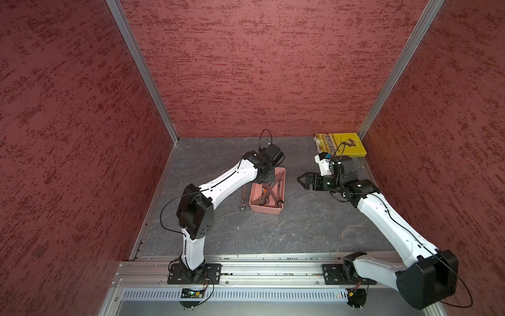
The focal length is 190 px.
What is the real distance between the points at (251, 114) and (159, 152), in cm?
56.7
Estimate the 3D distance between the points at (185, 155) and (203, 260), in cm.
66.6
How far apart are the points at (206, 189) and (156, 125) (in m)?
0.74
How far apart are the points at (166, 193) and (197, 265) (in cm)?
47.6
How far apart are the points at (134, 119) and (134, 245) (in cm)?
57.3
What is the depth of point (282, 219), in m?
0.90
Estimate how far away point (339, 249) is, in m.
0.83
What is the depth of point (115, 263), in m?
0.76
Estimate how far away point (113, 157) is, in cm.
73.5
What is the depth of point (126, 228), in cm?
81.0
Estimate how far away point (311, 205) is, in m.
0.95
